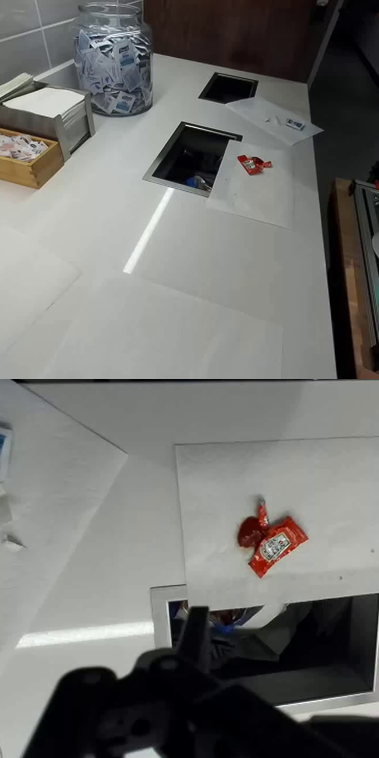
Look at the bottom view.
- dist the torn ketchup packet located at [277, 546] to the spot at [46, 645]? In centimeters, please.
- 27.2 cm
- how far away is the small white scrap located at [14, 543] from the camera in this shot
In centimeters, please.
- 44.5 cm
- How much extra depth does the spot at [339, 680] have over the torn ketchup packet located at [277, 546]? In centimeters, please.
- 10.5 cm
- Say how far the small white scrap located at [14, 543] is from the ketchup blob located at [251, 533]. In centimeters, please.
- 23.9 cm
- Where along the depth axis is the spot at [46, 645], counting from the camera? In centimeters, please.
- 47.9 cm
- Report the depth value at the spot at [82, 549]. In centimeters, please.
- 45.3 cm
